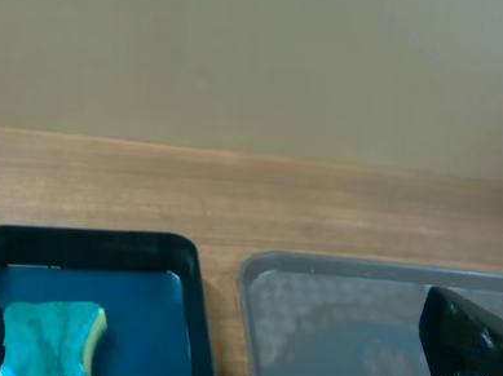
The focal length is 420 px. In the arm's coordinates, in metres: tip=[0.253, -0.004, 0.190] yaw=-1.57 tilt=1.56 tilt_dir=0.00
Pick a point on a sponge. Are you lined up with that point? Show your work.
Sponge: pixel (52, 345)
Where the gripper would land if lowered straight down: below the picture
Offset right in the picture ≈ -0.079 m
Offset up in the picture ≈ 0.120 m
Picture right, in the arm's axes = (cos(yaw), sin(yaw)) = (cos(-1.57), sin(-1.57)) = (0.001, -1.000)
Picture up, in the arm's axes = (-sin(yaw), cos(yaw)) = (1.000, 0.001)
Move = offset right × picture right + offset up × picture up = -0.079 × (0.001, -1.000) + 0.120 × (1.000, 0.001) = (0.120, 0.079) m
Target = tip + move = (0.253, -0.004) + (0.120, 0.079) = (0.373, 0.075) m
Length of the move = √(0.120² + 0.079²) = 0.144 m
Lined up (within 0.02 m)? 0.144 ≥ 0.02, so no
